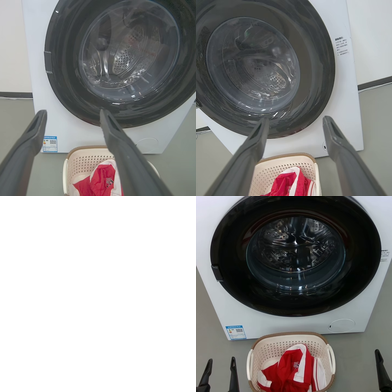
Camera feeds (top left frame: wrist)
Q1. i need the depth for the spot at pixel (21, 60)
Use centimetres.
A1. 89 centimetres

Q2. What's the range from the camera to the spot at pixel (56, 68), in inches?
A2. 15 inches

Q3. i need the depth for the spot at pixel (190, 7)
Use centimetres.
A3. 35 centimetres

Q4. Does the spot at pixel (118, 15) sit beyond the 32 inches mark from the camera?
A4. no

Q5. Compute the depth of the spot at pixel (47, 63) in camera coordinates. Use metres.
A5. 0.36 metres

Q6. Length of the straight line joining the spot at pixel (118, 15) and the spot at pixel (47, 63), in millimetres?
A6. 241 millimetres

